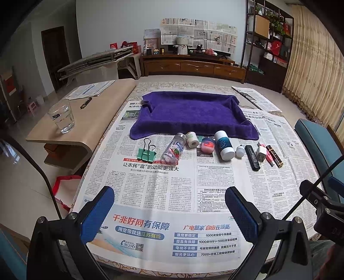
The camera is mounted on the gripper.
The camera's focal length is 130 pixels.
How much distance lies between the low beige side table seen at <90, 120> and the pen seen at <86, 103>, point to point? 0.147 m.
So how far away from us is the spot at pixel <101, 237> in this picture? 0.190 m.
Give me the depth of the purple towel seen at <193, 112>. 0.445 m.
